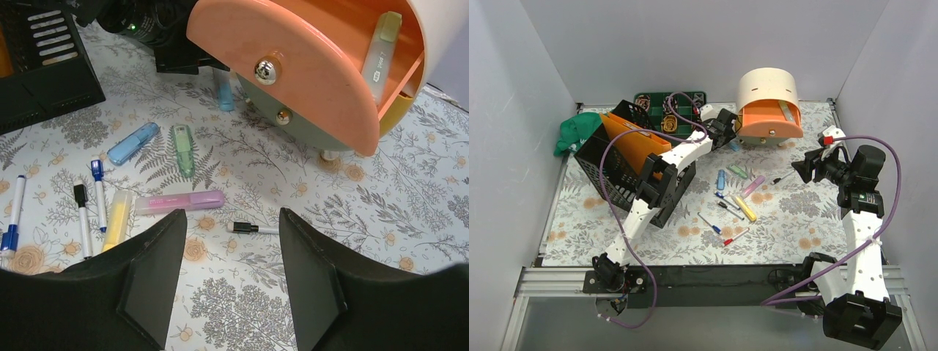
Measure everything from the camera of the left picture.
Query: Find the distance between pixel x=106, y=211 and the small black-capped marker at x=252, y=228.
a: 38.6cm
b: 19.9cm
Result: b: 19.9cm
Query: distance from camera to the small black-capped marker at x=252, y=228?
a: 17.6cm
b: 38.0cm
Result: b: 38.0cm
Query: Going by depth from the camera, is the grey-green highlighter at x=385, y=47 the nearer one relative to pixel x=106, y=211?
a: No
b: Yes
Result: b: Yes
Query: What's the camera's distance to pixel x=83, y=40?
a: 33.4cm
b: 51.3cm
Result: b: 51.3cm
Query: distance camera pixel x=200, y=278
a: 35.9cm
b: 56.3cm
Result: a: 35.9cm
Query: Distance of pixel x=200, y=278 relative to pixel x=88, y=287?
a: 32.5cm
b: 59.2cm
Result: a: 32.5cm
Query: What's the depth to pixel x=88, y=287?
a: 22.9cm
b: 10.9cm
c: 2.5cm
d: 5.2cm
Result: d: 5.2cm
